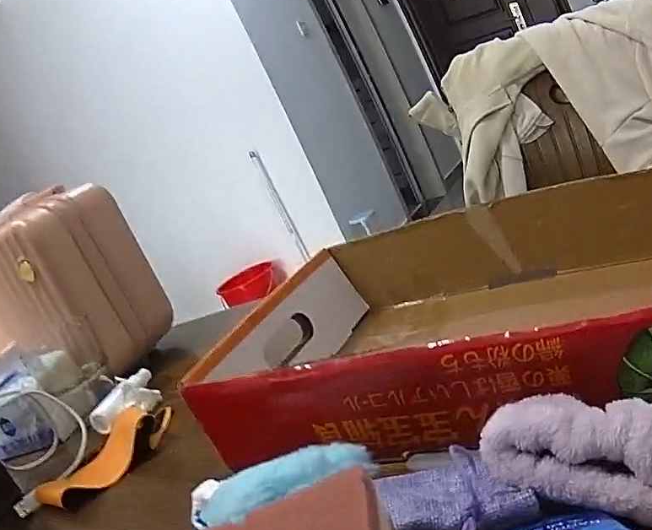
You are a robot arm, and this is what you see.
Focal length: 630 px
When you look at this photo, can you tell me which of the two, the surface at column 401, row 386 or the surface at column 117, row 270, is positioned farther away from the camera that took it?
surface at column 117, row 270
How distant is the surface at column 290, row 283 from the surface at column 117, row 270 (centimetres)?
29.9
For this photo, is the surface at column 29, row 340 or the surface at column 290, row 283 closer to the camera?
surface at column 290, row 283
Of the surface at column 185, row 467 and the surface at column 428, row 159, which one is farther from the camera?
surface at column 428, row 159
